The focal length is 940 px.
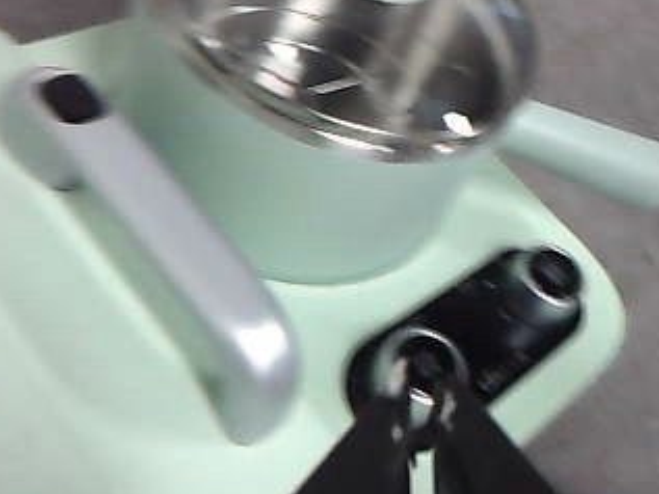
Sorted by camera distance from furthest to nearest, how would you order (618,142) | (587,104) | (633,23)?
1. (633,23)
2. (587,104)
3. (618,142)

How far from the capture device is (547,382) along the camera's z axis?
0.388 metres

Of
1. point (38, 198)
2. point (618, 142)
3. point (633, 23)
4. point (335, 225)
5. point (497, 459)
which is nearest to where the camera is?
point (497, 459)

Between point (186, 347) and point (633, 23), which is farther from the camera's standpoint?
point (633, 23)

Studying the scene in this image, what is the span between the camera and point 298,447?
30.2 cm

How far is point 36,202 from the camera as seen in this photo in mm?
328

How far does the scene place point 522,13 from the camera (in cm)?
37.6

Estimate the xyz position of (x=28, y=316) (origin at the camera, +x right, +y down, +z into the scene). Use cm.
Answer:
(-9.2, 2.1, 30.4)

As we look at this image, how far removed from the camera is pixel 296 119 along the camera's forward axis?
0.310 metres

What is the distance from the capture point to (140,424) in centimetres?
29.3

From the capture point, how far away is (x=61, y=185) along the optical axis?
0.325 metres

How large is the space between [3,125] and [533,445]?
0.871ft

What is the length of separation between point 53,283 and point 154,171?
1.97 inches

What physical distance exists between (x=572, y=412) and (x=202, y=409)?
22.1 centimetres

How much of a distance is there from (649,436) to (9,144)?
0.322 m

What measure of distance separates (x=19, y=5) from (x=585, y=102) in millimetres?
346

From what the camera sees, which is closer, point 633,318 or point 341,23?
point 341,23

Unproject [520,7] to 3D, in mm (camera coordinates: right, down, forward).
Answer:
(78, -99, 378)

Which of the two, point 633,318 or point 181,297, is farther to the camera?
point 633,318

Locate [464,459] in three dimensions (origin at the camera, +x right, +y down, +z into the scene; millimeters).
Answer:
(14, 22, 97)

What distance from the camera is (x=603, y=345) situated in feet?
1.346

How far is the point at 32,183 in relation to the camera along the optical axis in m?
0.331

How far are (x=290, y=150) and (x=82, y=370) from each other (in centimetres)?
9.5
